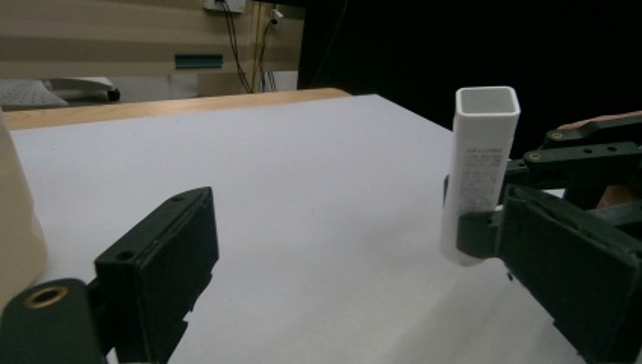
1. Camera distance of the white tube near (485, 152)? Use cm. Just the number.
12.4
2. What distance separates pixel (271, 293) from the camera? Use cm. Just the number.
20.6
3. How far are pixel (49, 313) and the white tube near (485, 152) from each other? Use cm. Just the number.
13.3
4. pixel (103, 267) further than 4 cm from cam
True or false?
True
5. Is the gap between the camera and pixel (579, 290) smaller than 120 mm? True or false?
True
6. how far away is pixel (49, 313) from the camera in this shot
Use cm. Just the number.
5.7
